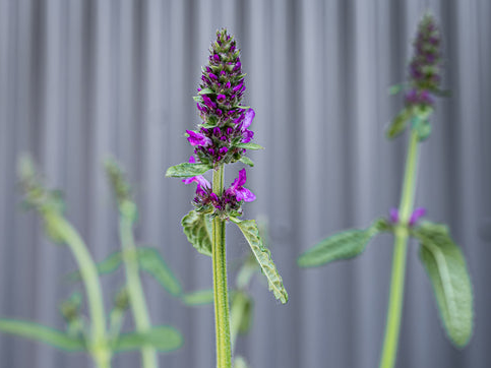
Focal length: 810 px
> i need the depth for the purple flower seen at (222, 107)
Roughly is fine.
Approximately 30 centimetres.
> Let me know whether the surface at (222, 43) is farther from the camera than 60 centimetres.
No.
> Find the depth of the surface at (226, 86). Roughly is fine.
Approximately 30 centimetres.
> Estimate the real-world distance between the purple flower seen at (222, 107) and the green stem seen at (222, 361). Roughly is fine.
Approximately 9 centimetres.
